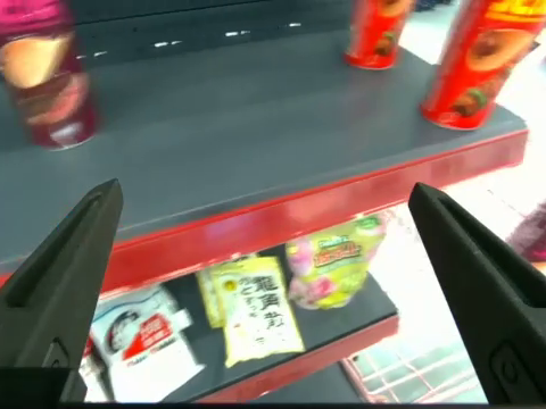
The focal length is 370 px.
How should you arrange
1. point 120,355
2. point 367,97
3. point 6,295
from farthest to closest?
1. point 120,355
2. point 367,97
3. point 6,295

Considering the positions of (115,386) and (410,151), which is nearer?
(410,151)

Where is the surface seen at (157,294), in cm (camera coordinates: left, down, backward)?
(19.8, 15.6, -62.4)

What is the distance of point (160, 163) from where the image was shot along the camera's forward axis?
325mm

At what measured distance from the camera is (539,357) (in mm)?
78

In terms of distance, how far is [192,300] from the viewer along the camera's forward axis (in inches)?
26.49

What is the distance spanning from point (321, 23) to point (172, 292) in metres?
0.518

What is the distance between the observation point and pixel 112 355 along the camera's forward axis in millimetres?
555

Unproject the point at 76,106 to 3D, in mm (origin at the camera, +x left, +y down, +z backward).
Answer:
(173, -87, -316)

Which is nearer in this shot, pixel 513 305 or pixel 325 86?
pixel 513 305

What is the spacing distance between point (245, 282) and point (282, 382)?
0.181 m

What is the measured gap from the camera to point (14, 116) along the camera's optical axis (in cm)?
37.0

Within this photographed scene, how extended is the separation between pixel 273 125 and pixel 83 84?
18.0 cm

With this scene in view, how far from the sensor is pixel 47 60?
0.280m

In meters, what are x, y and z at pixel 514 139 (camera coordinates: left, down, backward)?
(-0.252, -0.068, -0.414)

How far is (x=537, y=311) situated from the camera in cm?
8.3

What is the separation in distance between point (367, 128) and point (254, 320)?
15.49 inches

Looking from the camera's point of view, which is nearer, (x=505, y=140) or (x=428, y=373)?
(x=505, y=140)

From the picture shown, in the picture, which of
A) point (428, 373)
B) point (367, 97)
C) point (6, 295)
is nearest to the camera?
point (6, 295)

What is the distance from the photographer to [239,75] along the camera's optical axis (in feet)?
1.502

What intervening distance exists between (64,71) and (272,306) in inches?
19.74

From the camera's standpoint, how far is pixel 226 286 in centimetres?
67.2
